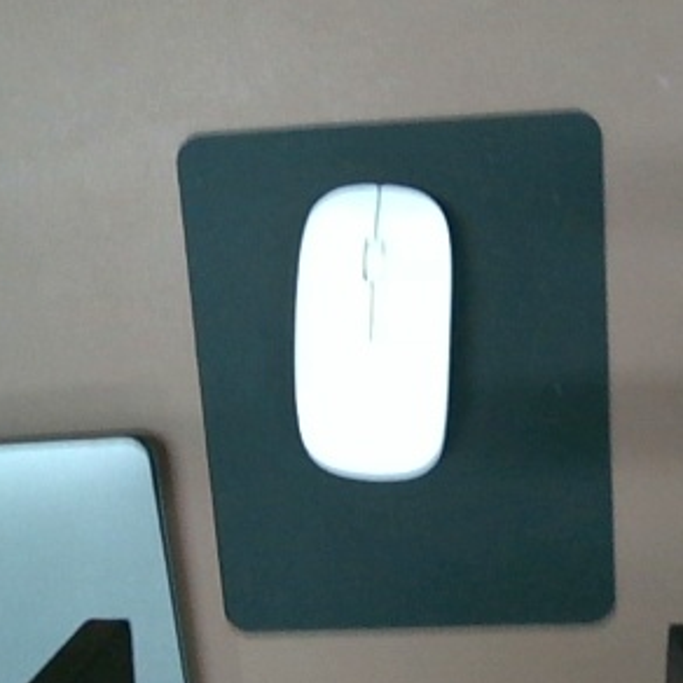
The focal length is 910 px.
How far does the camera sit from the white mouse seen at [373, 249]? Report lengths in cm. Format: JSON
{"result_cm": 33.5}
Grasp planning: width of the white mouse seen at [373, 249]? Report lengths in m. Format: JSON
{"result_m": 0.057}
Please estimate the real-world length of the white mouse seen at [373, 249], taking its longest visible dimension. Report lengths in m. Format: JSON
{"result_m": 0.113}
